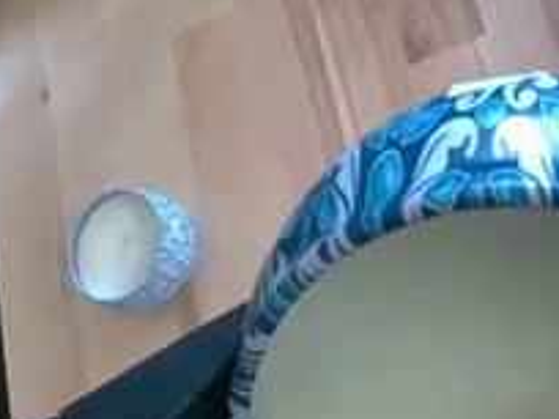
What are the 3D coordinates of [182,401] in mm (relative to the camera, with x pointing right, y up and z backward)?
(-8, -17, -81)

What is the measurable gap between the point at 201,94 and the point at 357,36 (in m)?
0.10

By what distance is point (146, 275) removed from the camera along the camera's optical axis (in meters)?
0.47

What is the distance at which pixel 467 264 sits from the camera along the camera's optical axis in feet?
0.28

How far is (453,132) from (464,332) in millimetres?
22

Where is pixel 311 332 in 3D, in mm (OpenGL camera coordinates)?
(3, -12, -89)

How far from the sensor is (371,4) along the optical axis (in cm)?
48.1

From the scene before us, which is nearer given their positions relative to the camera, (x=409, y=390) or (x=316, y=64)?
(x=409, y=390)

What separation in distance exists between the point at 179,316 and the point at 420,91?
17.5cm

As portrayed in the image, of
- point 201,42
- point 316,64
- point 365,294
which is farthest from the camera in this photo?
point 201,42

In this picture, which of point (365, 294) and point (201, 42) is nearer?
point (365, 294)

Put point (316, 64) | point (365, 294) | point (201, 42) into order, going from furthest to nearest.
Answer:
point (201, 42)
point (316, 64)
point (365, 294)

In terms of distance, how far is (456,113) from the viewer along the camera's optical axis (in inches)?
3.17

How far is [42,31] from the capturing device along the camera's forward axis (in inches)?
23.35

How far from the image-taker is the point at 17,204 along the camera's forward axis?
1.871 ft

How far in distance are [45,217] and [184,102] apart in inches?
4.26

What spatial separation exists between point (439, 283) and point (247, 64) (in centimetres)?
43.6

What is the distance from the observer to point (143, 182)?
1.733ft

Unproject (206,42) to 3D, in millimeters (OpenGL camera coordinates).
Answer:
(-39, 96, -529)

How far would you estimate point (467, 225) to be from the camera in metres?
0.08

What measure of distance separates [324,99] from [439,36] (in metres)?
0.07

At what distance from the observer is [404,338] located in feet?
0.29
